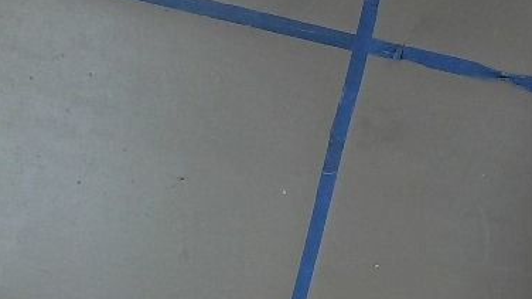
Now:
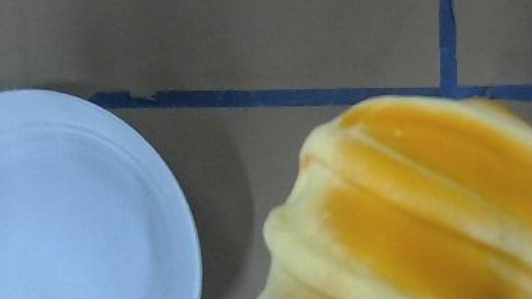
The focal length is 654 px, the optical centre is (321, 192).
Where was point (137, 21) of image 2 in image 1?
out of view
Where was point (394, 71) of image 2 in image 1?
[316, 8]
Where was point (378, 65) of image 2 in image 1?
out of view
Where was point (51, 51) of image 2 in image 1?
out of view
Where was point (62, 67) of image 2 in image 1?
out of view
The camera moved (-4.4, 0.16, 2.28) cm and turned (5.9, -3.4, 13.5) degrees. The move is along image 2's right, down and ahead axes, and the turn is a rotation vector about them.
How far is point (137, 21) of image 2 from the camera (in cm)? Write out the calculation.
Same point in image 1: out of view, so can't triangulate
Depth by eye: about 38.6 cm
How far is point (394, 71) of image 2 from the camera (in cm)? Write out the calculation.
Same point in image 1: (316, 8)
Lens distortion: small
Without the rotation = (316, 8) rotated by (-5.9, 3.4, -13.5) degrees = (320, 80)
Disparity in x = 320 - 394 = -74 px
Pixels from centre = 320 - 321 = -1 px
Depth = (focal length * move right - pixels from centre * move ahead) / disparity = (654 * (-4.4) - (-1) * 2.28) / (-74) = (-2877.6 - (-2.28)) / (-74) = -2875.32 / (-74) = 38.9 cm
